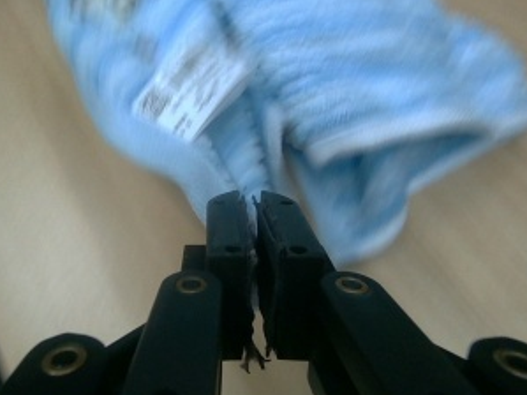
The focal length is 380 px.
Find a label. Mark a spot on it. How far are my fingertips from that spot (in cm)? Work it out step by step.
Where the fingertips would meet: at (240, 237), depth ~ 11.2 cm
Label: at (196, 81), depth ~ 13.6 cm
Forward = object depth - fingertip depth = 13.6 - 11.2 = 2.4 cm
Right of the fingertips ~ -1.4 cm
Down from the fingertips ~ -5.3 cm
Total distance = sqrt(forward**2 + right**2 + down**2) = sqrt(2.4**2 + (-1.4)**2 + (-5.3)**2) = 6.0 cm
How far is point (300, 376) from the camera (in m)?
0.154
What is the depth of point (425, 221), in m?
0.176
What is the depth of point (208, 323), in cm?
6.3
